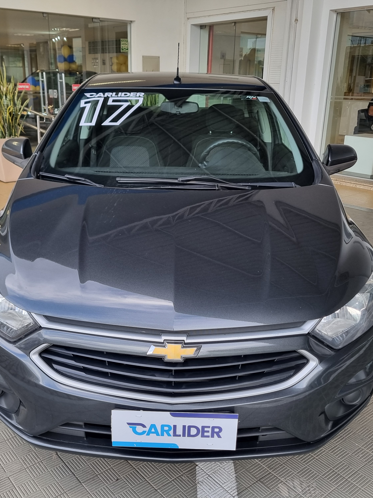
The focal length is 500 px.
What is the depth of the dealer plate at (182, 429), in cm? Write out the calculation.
Opposite edges: (110, 427), (237, 431)
Actual span ≈ 40.4 cm
Span in pixels = √((237 - 110)² + (431 - 427)²) = 127 px
Distance from the camera = focal length × actual span / span in pixels = 500 × 40.4 / 127 = 159.1 cm
